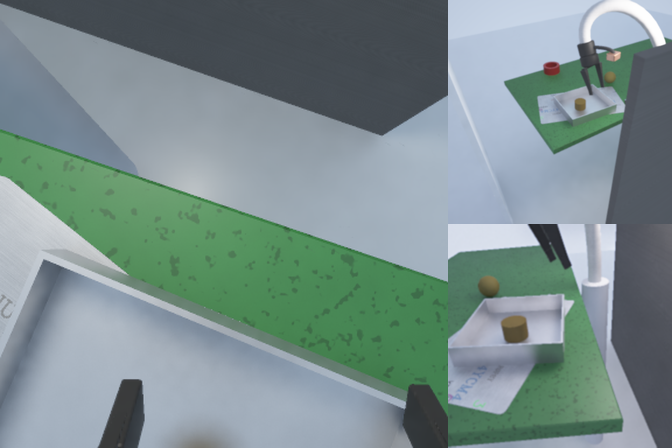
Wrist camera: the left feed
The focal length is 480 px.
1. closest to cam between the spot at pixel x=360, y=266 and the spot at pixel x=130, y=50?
spot at pixel x=360, y=266
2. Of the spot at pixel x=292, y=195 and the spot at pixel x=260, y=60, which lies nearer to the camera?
spot at pixel x=260, y=60
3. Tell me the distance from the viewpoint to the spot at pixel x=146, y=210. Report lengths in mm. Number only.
299
